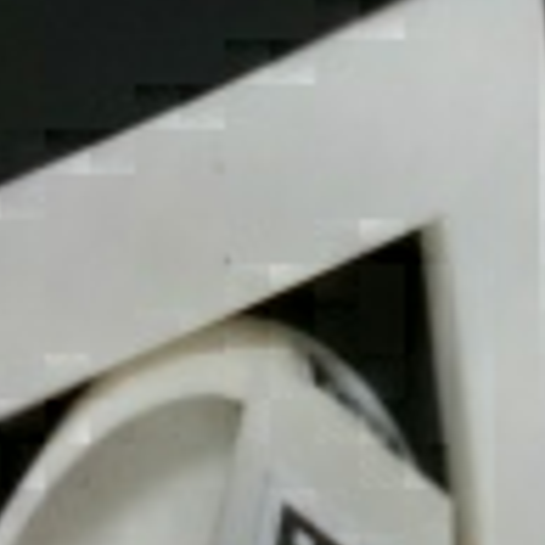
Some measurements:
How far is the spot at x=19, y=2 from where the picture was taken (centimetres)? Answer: Approximately 16.8 centimetres
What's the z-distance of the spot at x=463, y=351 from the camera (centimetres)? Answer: Approximately 14.3 centimetres
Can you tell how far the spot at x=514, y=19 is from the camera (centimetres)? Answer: Approximately 13.9 centimetres
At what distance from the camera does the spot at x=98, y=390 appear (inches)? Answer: Approximately 5.7 inches
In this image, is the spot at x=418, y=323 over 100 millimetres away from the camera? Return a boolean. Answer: True
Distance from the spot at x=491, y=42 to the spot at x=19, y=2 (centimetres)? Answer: Approximately 8.6 centimetres
